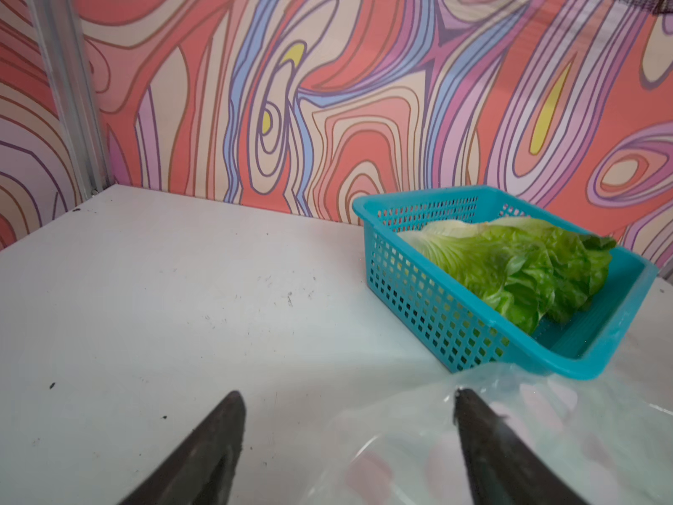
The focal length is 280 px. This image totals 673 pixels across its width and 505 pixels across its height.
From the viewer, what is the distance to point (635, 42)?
421 mm

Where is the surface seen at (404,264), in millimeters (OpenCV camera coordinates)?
(71, 12, 289)

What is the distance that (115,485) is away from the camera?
7.13 inches

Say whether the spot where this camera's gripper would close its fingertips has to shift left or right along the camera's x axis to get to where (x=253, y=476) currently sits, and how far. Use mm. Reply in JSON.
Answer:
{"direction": "left", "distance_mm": 60}

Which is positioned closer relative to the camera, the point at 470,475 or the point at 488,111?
the point at 470,475

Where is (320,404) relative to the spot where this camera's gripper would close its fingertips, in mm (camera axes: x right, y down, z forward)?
(-18, 71, 147)

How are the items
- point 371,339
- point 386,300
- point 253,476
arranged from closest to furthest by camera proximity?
1. point 253,476
2. point 371,339
3. point 386,300

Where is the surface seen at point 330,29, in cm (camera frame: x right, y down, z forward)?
(-0.8, -30.7, 41.0)

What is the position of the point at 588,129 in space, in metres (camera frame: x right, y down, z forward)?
(0.456, -0.208, 0.485)

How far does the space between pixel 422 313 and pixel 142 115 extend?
19.81 inches

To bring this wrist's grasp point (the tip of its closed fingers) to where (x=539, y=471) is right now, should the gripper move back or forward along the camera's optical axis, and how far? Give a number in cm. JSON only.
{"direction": "back", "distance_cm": 3.4}

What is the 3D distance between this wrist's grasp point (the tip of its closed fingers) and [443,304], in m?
0.191

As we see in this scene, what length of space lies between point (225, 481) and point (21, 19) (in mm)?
545

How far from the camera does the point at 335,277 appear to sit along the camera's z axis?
1.269 feet

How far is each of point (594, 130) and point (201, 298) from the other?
2.252 ft

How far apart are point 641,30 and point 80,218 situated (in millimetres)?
860

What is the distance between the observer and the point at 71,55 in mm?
398

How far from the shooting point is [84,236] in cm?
35.8

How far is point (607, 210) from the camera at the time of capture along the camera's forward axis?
55.9 centimetres

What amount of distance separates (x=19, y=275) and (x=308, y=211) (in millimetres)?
374

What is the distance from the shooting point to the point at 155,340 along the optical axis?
0.265 metres

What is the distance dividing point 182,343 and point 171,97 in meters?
0.371

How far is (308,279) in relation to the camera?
1.222 ft

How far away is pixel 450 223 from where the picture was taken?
0.330 m

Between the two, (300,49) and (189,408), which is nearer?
(189,408)

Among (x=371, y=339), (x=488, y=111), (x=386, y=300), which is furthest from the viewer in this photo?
(x=488, y=111)

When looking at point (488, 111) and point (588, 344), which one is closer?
point (588, 344)
